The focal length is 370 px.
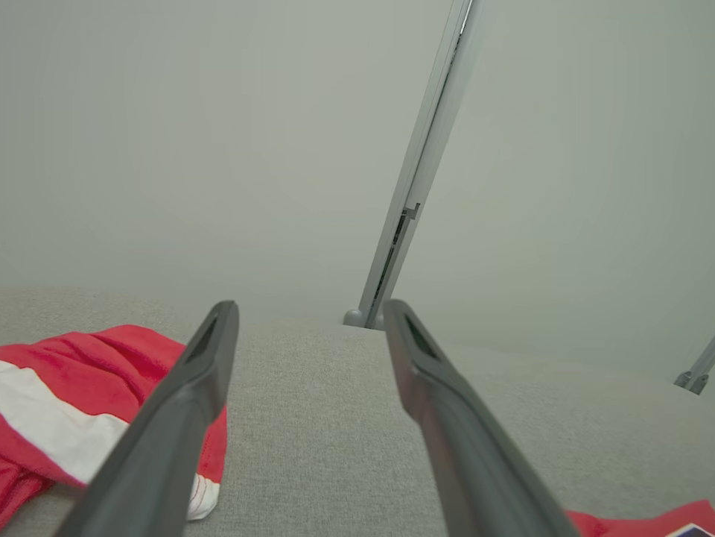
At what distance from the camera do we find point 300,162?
695 millimetres

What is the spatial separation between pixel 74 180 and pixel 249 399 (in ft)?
2.046

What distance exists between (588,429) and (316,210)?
553 millimetres

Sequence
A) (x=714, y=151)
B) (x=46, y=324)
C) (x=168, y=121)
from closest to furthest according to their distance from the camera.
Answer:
(x=46, y=324)
(x=168, y=121)
(x=714, y=151)

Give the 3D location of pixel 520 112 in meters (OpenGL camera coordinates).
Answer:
(0.315, 0.300, -0.739)

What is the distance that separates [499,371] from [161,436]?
47.5cm

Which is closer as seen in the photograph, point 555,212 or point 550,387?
point 550,387

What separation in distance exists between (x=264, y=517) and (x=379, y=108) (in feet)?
2.194

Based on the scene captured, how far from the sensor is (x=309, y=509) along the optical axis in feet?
0.697

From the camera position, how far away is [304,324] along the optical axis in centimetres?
45.4

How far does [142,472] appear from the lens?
0.180 feet

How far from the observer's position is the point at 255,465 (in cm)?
22.8

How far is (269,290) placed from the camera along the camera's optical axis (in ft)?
2.531

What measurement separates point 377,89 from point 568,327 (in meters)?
0.730

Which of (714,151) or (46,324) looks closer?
(46,324)

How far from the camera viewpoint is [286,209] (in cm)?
72.0

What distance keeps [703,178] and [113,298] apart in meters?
1.170

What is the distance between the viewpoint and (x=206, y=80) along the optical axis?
2.023ft

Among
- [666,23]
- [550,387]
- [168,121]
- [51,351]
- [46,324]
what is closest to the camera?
[51,351]

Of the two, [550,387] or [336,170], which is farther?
[336,170]

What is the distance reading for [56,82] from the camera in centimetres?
56.5

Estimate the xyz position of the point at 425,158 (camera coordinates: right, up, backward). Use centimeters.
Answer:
(13.3, 21.5, -73.9)

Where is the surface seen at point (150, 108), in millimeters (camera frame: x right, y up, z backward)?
(-365, 285, -612)
